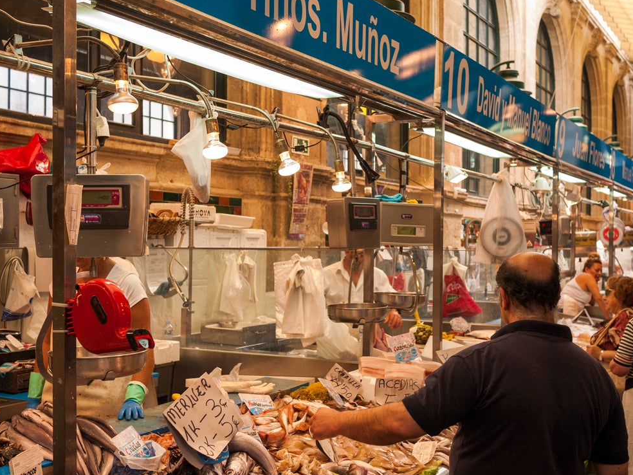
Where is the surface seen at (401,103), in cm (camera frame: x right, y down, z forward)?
(43, -68, 365)

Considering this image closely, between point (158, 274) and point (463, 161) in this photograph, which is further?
point (463, 161)

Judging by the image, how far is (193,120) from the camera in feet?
14.3

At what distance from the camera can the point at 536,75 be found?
18.5m

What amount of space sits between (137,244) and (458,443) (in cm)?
120

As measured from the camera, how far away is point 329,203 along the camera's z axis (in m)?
3.80

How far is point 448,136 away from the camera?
15.6ft

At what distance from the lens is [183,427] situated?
7.13ft

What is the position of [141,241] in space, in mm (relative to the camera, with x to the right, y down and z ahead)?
(-495, 10, 2046)

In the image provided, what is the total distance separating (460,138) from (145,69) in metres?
4.45

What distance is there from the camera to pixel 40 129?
6288mm

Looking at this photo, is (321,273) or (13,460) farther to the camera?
(321,273)

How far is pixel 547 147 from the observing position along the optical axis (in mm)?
5892

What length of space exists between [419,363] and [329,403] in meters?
0.54

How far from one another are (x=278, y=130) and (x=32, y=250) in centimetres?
264

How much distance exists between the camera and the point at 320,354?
5.90m

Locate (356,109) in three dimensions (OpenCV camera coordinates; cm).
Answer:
(21, -67, 379)

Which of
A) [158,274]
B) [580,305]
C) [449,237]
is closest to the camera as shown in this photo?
[158,274]

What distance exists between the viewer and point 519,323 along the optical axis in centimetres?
232

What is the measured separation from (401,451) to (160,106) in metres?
5.77

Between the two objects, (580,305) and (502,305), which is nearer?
(502,305)

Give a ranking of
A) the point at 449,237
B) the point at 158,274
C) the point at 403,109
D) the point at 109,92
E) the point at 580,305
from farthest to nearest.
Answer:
the point at 449,237 > the point at 580,305 > the point at 158,274 > the point at 403,109 > the point at 109,92

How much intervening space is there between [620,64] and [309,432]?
85.4 ft
